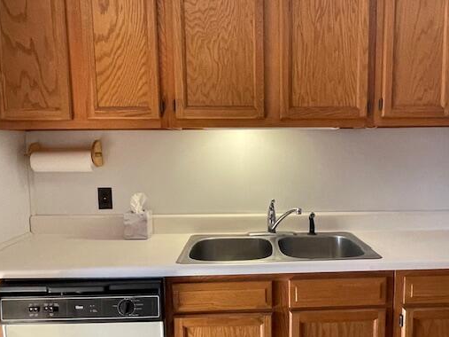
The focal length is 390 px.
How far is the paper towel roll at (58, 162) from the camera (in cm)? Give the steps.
Edge pixels: (29, 161), (92, 161)
Real size ≈ 29.7 cm
Size in pixels = 92 − 29 = 63 px
Depth = focal length × real size ÷ size in pixels = 390 × 29.7 ÷ 63 = 183.9 cm
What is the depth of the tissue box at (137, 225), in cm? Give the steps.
Edge pixels: (123, 226), (152, 226)
Real size ≈ 14.2 cm
Size in pixels = 152 − 123 = 29 px
Depth = focal length × real size ÷ size in pixels = 390 × 14.2 ÷ 29 = 191.0 cm
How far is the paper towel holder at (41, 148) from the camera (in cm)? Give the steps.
Edge pixels: (28, 155), (102, 152)
Real size ≈ 36.2 cm
Size in pixels = √((102 − 28)² + (155 − 152)²) = 74 px
Depth = focal length × real size ÷ size in pixels = 390 × 36.2 ÷ 74 = 190.8 cm
